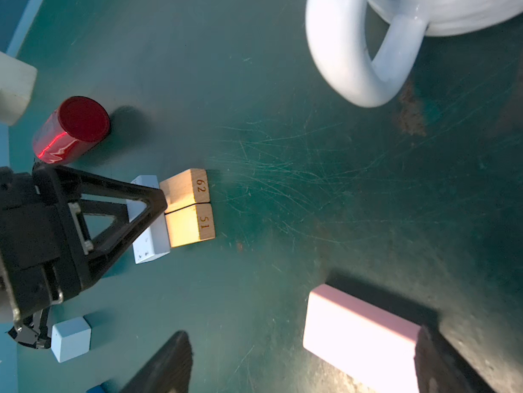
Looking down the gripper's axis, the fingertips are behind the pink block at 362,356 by 2.3cm.
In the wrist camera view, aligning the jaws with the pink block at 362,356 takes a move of 3.3cm right and 4.2cm down.
